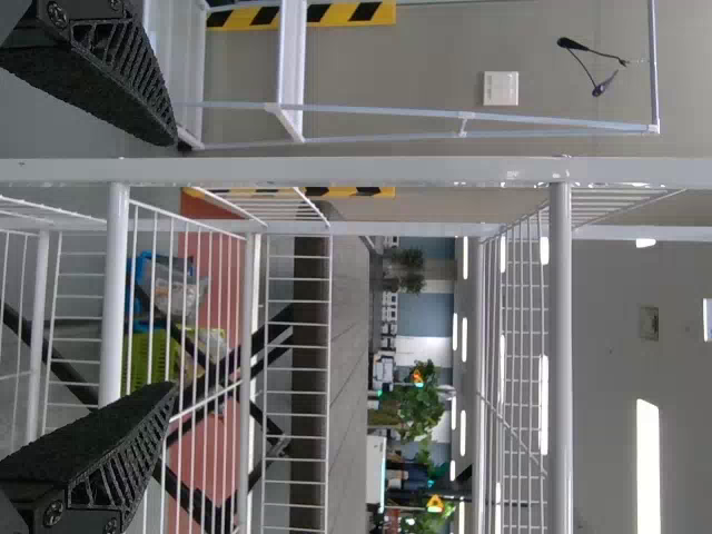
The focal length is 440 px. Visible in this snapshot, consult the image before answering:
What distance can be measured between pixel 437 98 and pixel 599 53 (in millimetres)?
564

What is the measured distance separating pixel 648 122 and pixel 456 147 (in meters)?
0.635

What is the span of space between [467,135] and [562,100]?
40.5 centimetres

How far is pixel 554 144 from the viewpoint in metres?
1.477

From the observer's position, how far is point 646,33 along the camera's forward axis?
1.475 metres

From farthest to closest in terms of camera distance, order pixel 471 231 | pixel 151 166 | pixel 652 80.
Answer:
1. pixel 652 80
2. pixel 471 231
3. pixel 151 166

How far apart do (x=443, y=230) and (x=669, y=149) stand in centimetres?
135.6

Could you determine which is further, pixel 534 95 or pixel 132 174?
pixel 534 95

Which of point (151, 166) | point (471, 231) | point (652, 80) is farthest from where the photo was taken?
point (652, 80)

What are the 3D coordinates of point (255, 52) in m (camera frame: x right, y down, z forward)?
(-0.381, -0.802, 1.657)

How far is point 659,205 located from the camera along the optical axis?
1.701 metres

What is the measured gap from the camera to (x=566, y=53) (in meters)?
1.501

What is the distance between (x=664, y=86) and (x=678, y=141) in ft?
0.644

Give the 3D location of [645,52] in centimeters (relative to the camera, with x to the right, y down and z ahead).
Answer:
(98.7, -71.4, 146.9)

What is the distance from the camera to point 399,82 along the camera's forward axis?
1573 millimetres

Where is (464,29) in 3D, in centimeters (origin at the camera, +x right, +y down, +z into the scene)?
(39.3, -84.0, 156.1)

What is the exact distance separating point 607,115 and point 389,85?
0.752 meters

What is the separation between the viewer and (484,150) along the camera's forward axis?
4.945 ft

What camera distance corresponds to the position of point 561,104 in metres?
1.485

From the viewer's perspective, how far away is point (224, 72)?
5.457 ft

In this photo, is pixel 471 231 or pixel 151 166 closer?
pixel 151 166

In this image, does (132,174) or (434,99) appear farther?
(434,99)

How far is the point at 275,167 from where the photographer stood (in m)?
0.262
